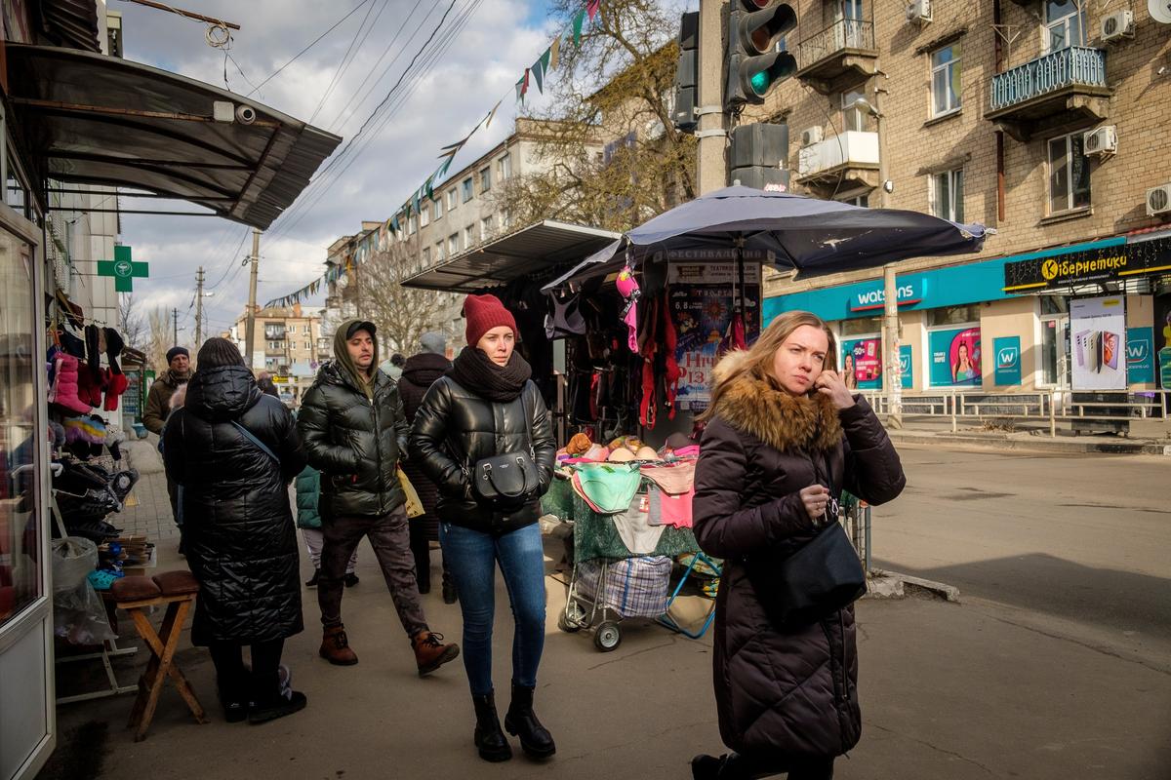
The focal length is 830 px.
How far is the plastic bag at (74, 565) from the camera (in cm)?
433.6
